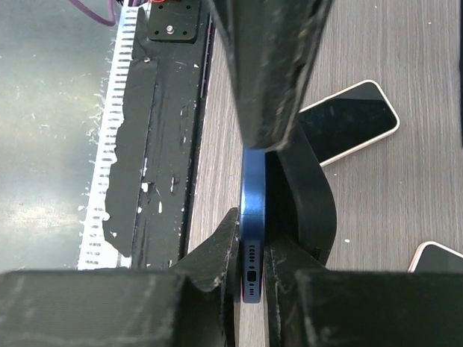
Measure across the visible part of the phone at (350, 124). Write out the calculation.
True span ≈ 7.6 cm
Edges: (336, 93), (361, 147)
Apparent span = sqrt((361 - 336)^2 + (147 - 93)^2) = 60 px
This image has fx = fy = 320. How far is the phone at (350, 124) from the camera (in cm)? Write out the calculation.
Depth = focal length * true span / apparent span = 320 * 7.6 / 60 = 40.5 cm
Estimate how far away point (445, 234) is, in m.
0.374
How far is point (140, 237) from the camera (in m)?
0.402
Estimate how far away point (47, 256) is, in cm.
40.7
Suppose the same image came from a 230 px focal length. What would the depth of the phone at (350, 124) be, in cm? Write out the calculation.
Depth = focal length * true span / apparent span = 230 * 7.6 / 60 = 29.1 cm
